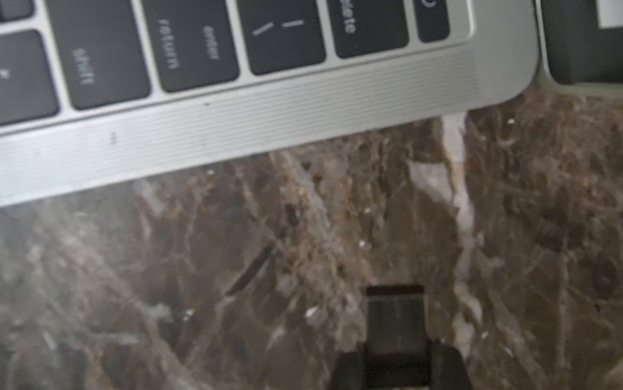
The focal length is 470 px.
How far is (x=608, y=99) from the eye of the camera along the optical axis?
10.5cm

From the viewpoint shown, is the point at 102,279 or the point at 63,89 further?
the point at 102,279

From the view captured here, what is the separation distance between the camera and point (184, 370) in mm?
133

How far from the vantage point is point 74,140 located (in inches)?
4.27

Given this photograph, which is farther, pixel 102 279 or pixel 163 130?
pixel 102 279

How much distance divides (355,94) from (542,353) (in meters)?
0.083

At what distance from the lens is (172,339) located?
0.428 ft

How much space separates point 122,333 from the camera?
0.429 ft

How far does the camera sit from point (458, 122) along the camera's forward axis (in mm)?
110

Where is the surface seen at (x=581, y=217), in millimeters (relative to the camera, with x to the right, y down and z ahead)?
(70, 6, 114)

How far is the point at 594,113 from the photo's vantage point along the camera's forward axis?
10.6cm

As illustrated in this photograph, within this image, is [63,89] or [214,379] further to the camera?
[214,379]

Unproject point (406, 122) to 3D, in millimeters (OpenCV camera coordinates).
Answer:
(21, -15, 101)

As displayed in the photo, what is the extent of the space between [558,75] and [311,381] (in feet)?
0.307

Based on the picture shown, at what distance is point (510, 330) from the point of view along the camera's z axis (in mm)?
124

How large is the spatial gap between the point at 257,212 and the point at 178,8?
4.7 centimetres

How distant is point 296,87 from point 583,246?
8.3cm

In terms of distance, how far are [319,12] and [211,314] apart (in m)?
0.073

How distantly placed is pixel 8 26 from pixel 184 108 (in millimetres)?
37

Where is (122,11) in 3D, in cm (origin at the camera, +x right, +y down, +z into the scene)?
(-3.8, -3.6, 10.0)

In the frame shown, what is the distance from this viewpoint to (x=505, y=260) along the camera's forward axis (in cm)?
11.9
